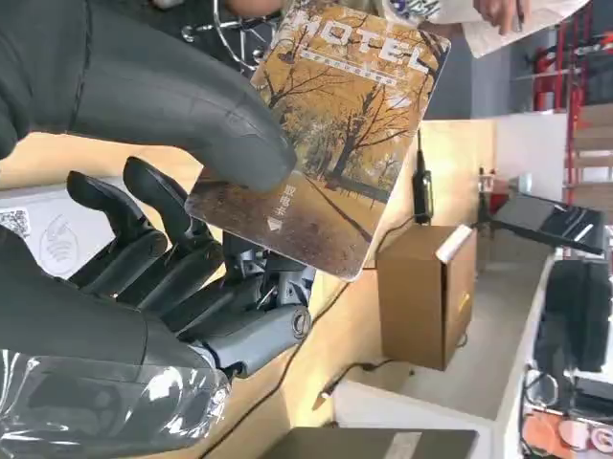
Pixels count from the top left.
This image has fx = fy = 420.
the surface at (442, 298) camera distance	0.71 m
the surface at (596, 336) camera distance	0.79 m
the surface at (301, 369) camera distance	0.59 m
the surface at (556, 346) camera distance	0.74 m
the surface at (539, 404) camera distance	0.68 m
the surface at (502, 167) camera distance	1.42 m
